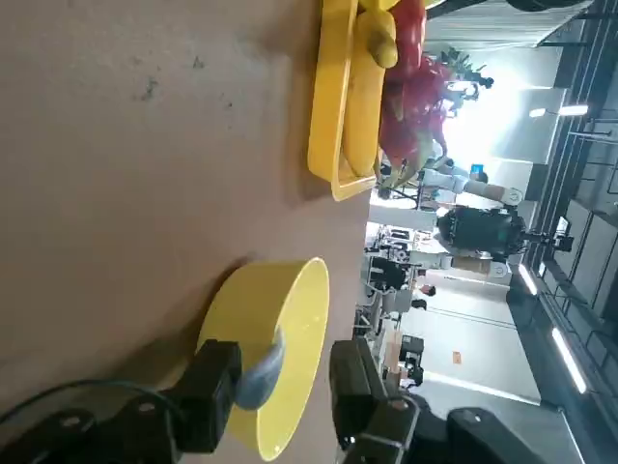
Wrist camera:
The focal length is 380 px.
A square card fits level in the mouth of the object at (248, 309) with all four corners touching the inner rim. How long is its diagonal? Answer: 11.2 centimetres
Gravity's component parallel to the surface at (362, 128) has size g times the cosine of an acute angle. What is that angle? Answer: 17°
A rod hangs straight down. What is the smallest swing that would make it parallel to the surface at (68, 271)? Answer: 90°
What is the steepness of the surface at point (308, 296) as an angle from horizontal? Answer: 69°
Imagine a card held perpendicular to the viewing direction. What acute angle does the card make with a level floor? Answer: 73°
